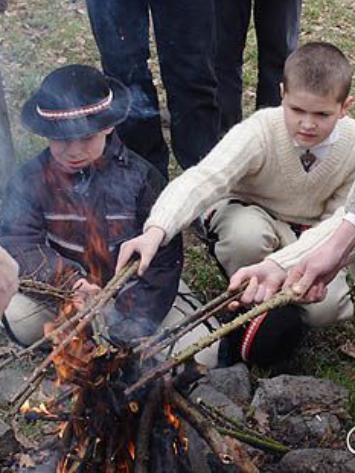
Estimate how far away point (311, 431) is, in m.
3.314
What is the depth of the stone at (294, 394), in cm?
342.4
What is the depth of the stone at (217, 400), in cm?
334.6
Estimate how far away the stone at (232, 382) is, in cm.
350.2
